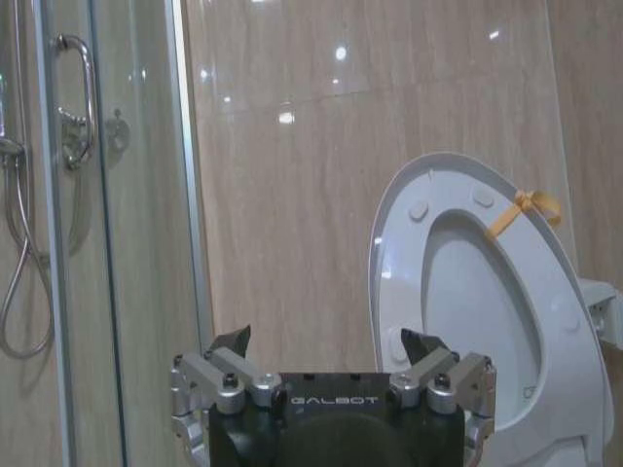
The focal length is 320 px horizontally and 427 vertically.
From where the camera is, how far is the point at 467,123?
90.6 cm

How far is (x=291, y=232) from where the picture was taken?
88.2 cm

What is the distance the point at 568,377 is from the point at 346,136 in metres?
0.646

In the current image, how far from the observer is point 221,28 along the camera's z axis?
0.928 meters

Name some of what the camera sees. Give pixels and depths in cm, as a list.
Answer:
- raised lid (476, 282): 63.4 cm

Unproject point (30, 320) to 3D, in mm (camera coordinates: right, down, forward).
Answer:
(-719, 158, 806)

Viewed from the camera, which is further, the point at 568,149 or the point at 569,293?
the point at 568,149

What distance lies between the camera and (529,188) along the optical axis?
0.879 metres

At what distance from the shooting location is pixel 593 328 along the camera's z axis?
52.6 centimetres

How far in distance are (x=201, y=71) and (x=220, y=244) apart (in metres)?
0.387

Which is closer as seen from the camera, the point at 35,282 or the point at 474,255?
the point at 474,255

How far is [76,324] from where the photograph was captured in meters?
0.427

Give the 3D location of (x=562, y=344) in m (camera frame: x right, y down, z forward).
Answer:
(0.429, 0.136, 0.529)

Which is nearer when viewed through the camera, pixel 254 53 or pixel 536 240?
pixel 536 240

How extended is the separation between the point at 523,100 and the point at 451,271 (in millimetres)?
551

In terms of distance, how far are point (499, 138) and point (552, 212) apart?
33.5cm

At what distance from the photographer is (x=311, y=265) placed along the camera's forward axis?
2.847 ft

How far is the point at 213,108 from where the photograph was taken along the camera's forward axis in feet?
2.995
